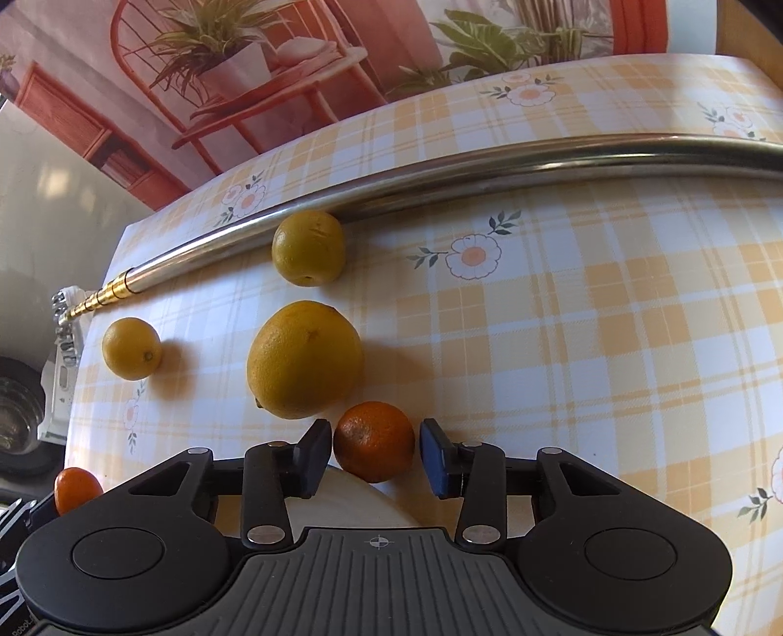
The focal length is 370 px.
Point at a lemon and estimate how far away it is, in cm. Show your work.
Position in the image: (306, 356)
Edges: (274, 314), (329, 404)
Span in the image = √((329 - 274)² + (404 - 314)²) = 105 px
Real span ≈ 5.0 cm
Distance from the camera = focal length · real span / span in the image = 370 · 5.0 / 105 = 17.6 cm
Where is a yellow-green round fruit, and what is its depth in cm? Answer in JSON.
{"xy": [131, 347], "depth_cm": 25.3}
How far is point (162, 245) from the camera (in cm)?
37.4
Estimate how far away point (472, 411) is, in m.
0.168
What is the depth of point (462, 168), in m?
0.188
